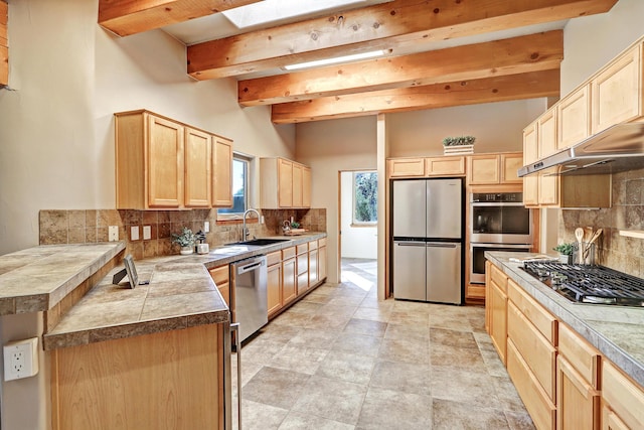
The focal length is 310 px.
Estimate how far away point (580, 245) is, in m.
2.496
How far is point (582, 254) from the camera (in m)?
2.459
